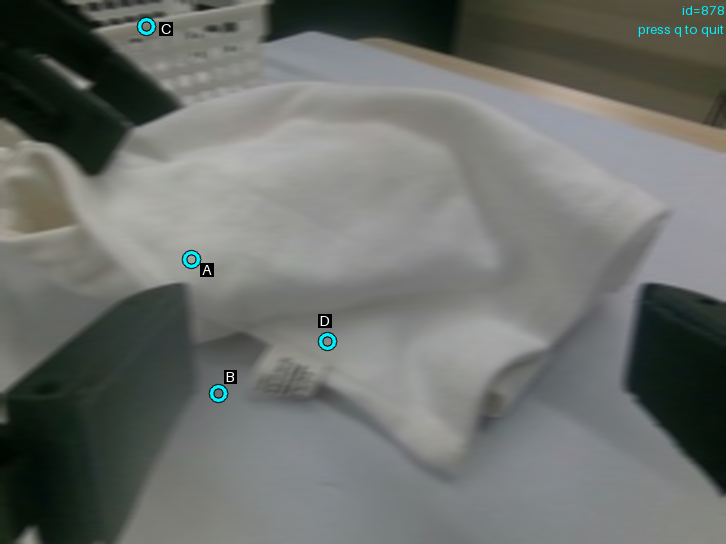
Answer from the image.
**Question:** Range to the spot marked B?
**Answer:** approximately 183mm

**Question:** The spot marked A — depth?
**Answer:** approximately 171mm

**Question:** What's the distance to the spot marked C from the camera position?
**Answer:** approximately 320mm

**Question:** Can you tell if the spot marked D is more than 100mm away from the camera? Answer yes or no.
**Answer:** yes

